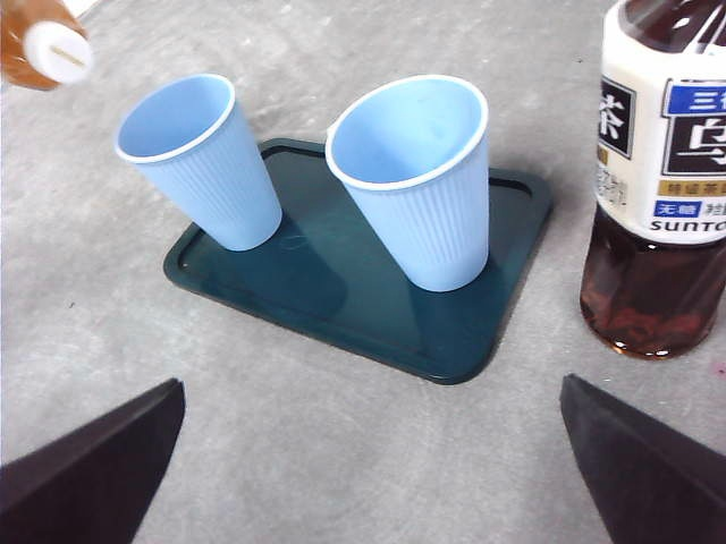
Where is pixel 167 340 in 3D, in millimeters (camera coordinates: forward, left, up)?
(362, 144, -50)

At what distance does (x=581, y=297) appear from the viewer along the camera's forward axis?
0.274 m

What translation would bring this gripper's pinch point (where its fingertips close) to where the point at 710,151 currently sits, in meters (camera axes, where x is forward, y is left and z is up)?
(0.030, -0.100, 0.065)

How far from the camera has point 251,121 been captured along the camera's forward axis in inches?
19.40

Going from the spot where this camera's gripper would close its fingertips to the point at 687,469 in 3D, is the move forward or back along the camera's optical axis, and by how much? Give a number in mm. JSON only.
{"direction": "back", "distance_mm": 44}

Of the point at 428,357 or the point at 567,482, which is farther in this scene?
the point at 428,357

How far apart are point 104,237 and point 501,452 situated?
37.8 cm

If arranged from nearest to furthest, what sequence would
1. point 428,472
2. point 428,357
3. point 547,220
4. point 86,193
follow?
point 428,472
point 428,357
point 547,220
point 86,193

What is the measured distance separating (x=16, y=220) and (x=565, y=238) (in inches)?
20.19

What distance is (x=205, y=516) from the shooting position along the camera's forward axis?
11.01 inches

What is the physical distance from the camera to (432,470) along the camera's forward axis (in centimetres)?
26.0

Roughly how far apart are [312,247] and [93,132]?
36.2cm

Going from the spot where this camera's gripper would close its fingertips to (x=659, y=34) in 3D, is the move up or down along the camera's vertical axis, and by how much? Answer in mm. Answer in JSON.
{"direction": "up", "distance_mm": 96}

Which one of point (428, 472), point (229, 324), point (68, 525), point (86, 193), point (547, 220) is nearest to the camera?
point (68, 525)

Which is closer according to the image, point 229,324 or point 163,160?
point 163,160

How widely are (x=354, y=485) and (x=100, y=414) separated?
187mm

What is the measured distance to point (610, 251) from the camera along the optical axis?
214mm

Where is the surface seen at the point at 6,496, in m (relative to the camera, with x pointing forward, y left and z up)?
(0.074, 0.053, -0.033)

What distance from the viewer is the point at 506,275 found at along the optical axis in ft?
1.006

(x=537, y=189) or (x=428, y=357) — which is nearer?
(x=428, y=357)

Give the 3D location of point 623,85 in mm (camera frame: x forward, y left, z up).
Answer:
(156, -76, 56)

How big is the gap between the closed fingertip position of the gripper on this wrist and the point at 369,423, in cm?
17.0

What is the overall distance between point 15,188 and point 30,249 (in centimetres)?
12.0

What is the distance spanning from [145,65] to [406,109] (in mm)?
484

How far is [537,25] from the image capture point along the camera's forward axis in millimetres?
450

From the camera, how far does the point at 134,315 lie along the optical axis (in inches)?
15.15

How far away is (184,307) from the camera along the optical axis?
0.375 meters
